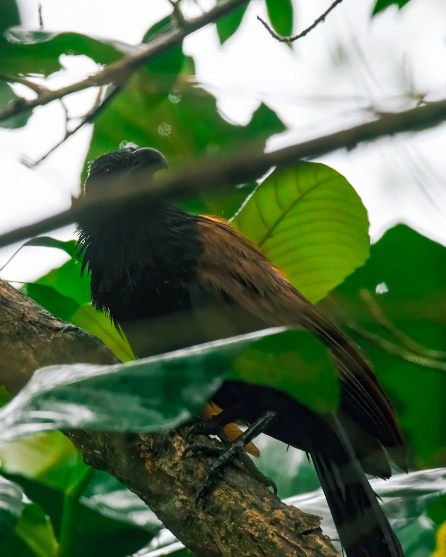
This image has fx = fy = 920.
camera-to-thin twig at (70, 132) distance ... 52.1 centimetres
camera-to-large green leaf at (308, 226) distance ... 60.5 centimetres
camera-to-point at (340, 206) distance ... 59.9 centimetres
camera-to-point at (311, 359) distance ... 38.8 centimetres
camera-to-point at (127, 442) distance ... 50.5 centimetres
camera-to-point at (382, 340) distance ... 57.6 centimetres
